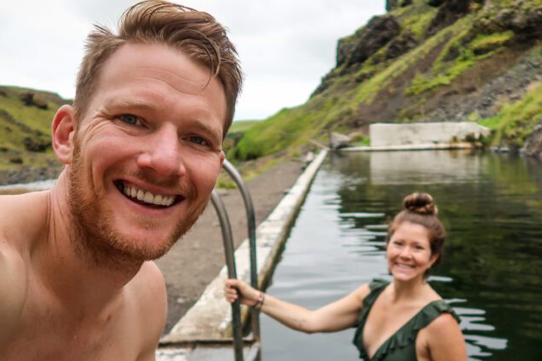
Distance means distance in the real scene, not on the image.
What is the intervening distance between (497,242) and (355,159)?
23.6 meters

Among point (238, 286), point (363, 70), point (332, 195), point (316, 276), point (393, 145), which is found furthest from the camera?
point (363, 70)

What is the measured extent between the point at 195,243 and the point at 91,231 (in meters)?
7.87

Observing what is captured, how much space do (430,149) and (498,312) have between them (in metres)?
32.9

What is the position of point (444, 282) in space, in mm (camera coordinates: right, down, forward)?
(2344, 1376, 7356)

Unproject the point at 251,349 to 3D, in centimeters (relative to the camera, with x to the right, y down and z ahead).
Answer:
(-14, 127, 417)

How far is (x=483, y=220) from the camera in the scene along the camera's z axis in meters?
11.0

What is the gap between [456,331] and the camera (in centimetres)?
302

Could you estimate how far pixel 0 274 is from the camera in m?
1.32

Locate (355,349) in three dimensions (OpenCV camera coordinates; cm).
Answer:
(84, 168, 546)

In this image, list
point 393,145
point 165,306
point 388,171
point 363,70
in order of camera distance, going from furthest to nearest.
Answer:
point 363,70
point 393,145
point 388,171
point 165,306

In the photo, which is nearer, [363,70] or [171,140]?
[171,140]

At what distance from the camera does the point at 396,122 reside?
1952 inches

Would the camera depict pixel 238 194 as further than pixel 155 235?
Yes

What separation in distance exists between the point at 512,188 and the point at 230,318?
12425 millimetres

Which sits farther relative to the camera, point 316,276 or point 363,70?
point 363,70

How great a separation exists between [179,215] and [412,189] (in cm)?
1526

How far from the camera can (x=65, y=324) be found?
1.62 meters

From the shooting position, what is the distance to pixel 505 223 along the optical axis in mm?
10626

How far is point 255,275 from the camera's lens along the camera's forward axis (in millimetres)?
4570

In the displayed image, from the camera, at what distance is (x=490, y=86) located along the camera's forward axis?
1762 inches

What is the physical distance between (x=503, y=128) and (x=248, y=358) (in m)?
32.3

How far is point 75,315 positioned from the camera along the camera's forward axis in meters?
1.65
